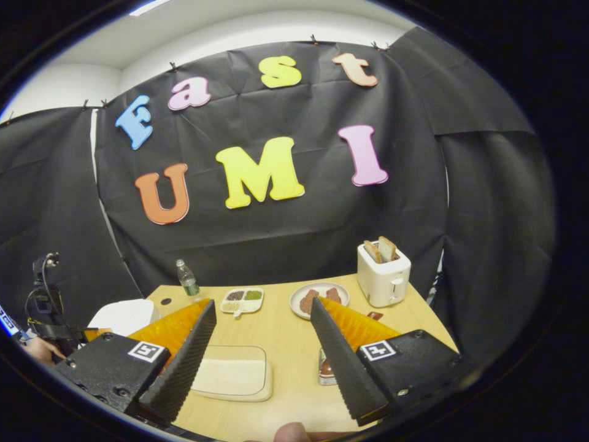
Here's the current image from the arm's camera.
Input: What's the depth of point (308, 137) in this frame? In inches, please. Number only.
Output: 32.5
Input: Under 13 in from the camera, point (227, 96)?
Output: no
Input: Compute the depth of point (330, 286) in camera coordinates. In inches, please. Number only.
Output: 28.0
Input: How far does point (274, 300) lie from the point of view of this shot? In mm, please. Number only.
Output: 693
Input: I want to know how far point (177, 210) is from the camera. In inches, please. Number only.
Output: 32.9
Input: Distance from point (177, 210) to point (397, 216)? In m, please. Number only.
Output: 1.070
